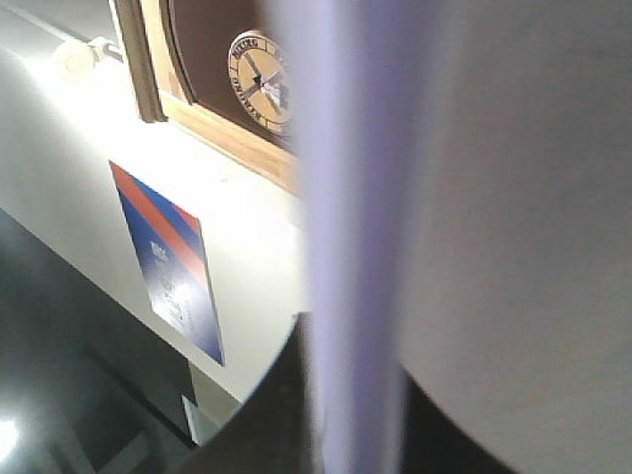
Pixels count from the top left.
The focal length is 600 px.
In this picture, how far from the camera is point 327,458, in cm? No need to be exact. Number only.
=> 10
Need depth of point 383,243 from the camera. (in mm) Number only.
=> 156
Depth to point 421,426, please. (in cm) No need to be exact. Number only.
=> 8
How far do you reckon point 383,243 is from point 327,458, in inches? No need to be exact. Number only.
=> 3
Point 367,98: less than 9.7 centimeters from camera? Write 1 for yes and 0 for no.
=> 0
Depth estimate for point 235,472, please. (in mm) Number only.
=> 66
